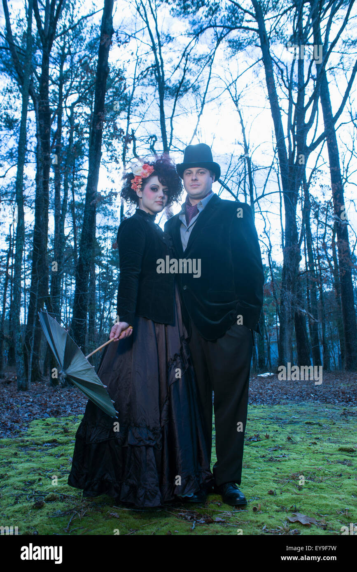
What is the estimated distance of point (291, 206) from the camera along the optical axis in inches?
457

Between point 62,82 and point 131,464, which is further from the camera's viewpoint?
point 62,82

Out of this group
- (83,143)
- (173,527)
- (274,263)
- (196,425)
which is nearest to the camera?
(173,527)

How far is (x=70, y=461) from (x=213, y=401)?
1.40 m

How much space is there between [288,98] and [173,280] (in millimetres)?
12086

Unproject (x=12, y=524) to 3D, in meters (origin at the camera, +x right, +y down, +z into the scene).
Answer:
(-0.90, 1.30, 2.09)

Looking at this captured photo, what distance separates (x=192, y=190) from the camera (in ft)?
9.35

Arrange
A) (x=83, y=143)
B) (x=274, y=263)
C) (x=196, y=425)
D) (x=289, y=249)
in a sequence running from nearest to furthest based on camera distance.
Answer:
(x=196, y=425), (x=289, y=249), (x=83, y=143), (x=274, y=263)

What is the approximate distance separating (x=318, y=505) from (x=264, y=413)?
403 centimetres

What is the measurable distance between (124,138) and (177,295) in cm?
1136

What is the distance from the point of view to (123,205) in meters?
15.4

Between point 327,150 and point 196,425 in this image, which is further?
point 327,150

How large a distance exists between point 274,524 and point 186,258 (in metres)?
1.68

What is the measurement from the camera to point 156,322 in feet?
8.34

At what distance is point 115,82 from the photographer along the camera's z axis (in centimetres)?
1293

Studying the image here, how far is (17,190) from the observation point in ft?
27.0

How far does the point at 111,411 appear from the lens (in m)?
2.19

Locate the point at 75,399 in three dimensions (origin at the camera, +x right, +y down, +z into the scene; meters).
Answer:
(-2.15, 2.36, 7.99)

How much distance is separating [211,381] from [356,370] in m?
12.4

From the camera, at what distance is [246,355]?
253 cm

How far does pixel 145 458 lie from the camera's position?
221 centimetres

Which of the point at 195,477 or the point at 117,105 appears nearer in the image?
the point at 195,477

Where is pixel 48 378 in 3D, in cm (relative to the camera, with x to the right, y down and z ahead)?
(-415, 296, 1226)
